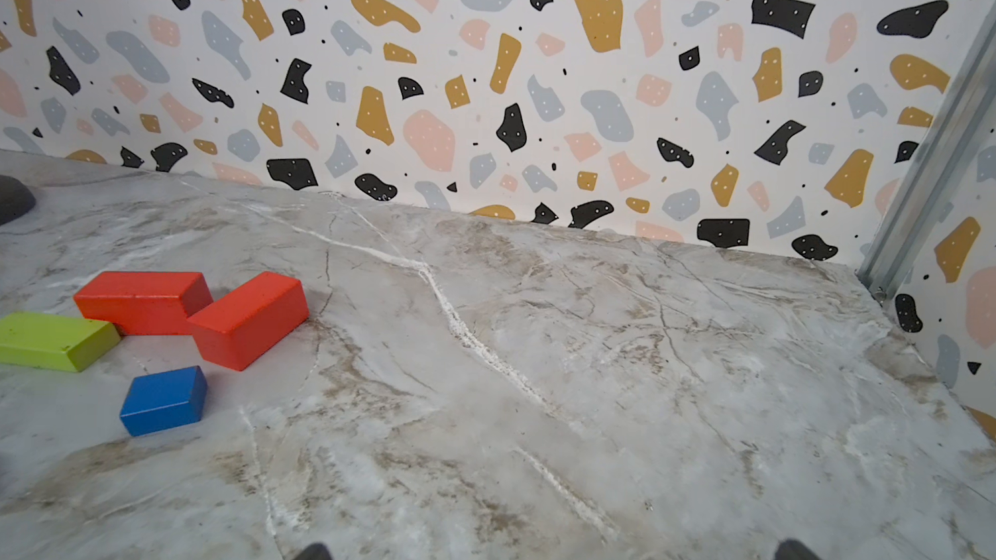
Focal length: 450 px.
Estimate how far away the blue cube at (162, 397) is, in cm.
24.1
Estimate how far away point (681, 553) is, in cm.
21.0
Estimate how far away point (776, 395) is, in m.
0.30
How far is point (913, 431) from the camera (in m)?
0.29
